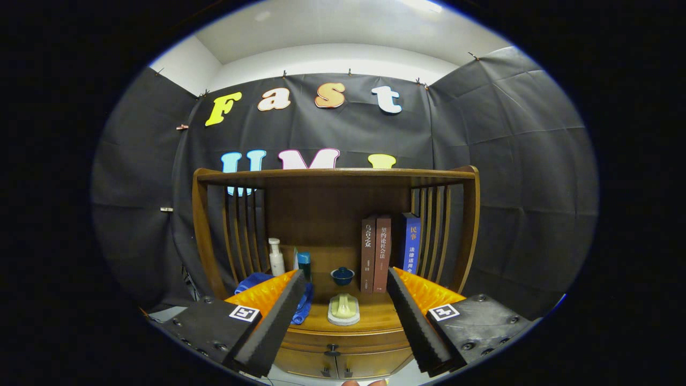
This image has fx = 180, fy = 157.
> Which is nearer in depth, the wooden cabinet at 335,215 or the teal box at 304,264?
the teal box
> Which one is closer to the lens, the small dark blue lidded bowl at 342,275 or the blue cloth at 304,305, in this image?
the blue cloth
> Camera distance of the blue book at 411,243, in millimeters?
424 millimetres
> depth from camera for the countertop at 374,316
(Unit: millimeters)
335 millimetres
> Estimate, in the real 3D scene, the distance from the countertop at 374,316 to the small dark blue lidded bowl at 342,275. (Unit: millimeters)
193 millimetres
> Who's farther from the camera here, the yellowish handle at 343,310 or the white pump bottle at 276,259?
the white pump bottle
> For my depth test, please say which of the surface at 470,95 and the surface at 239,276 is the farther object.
the surface at 470,95
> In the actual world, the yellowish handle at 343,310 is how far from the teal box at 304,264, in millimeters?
206 millimetres
